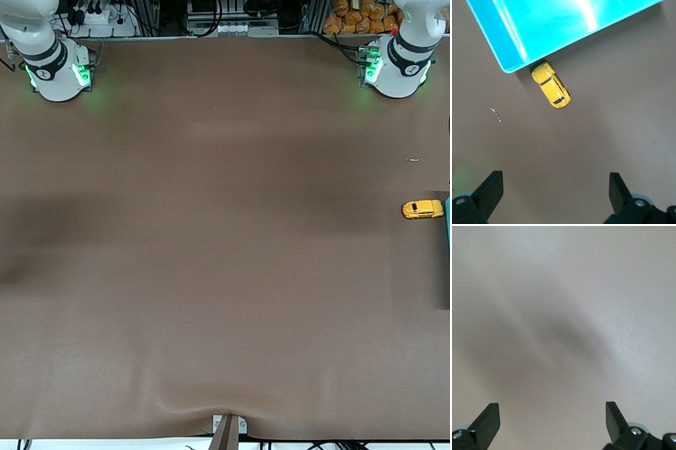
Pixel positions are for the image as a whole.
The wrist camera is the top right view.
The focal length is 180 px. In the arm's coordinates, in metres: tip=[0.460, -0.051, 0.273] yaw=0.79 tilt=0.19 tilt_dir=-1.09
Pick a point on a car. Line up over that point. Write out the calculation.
Car: pixel (551, 85)
Going straight down, the gripper lands at: (570, 108)
Error right in the image ≈ -0.037 m
Error up in the image ≈ 0.059 m
Image right, in the arm's axes = (cos(yaw), sin(yaw)) = (cos(0.79), sin(0.79)) = (0.704, 0.710)
Image up, in the arm's axes = (-sin(yaw), cos(yaw)) = (-0.710, 0.704)
Move = error right * image right + error up * image up = -0.037 * (0.704, 0.710) + 0.059 * (-0.710, 0.704) = (-0.068, 0.015) m
Goal = tip + move = (0.460, -0.051) + (-0.068, 0.015) = (0.392, -0.036) m
Distance to move = sqrt((-0.068)^2 + 0.015^2) = 0.070 m
Lined up already (within 0.02 m)? 0.070 >= 0.02, so no
